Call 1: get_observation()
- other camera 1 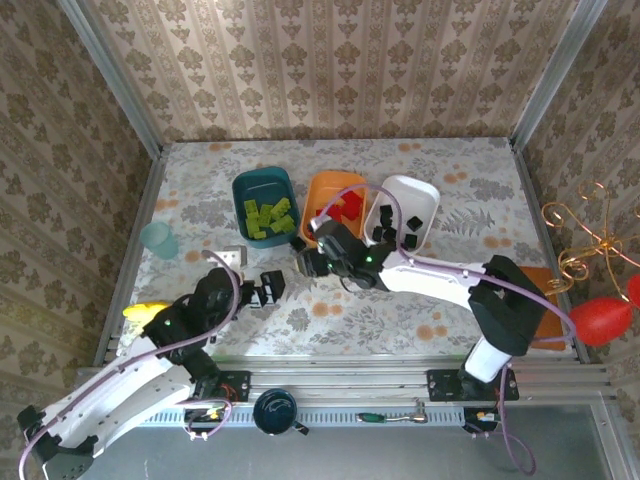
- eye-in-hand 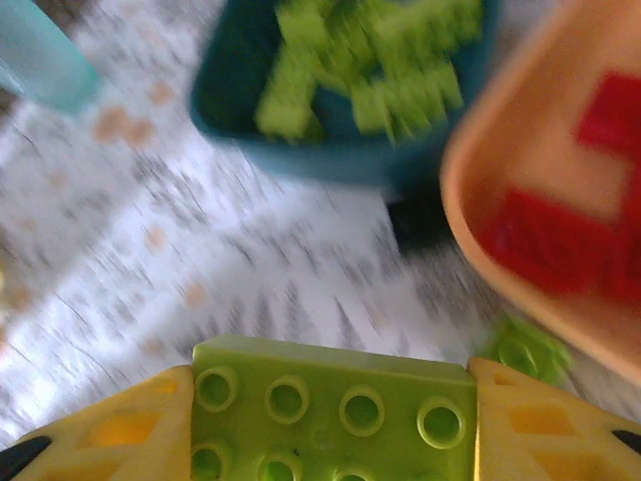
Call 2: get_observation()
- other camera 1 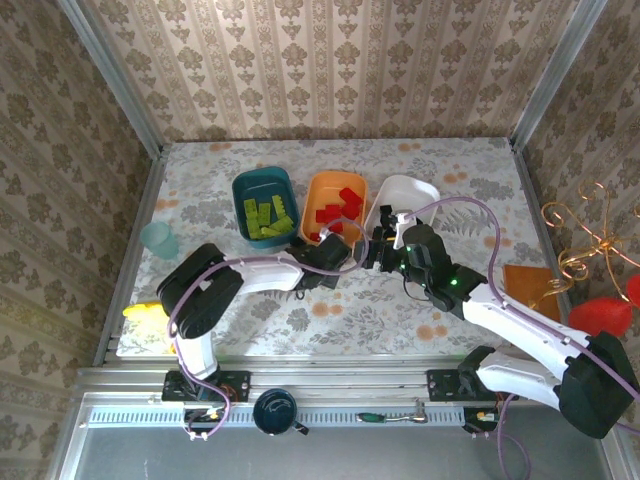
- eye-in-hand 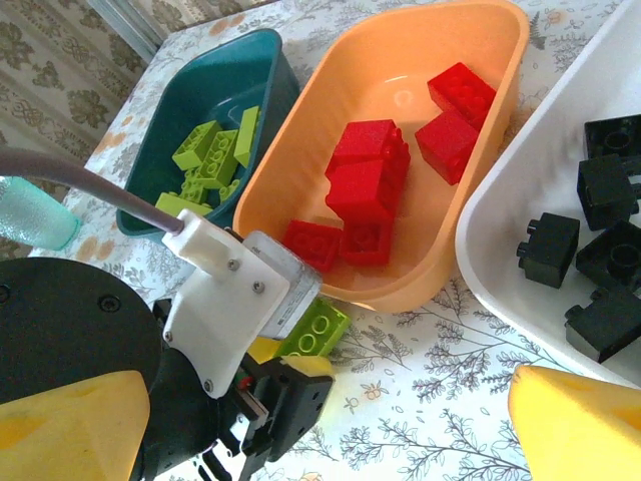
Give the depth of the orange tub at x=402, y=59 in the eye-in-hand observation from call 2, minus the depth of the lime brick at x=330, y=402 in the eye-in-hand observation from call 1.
27.6 centimetres.
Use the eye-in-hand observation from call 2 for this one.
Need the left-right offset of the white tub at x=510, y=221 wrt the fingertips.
Right 11.8 centimetres.
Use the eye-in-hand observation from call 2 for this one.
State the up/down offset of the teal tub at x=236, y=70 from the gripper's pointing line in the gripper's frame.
Up 5.9 centimetres.
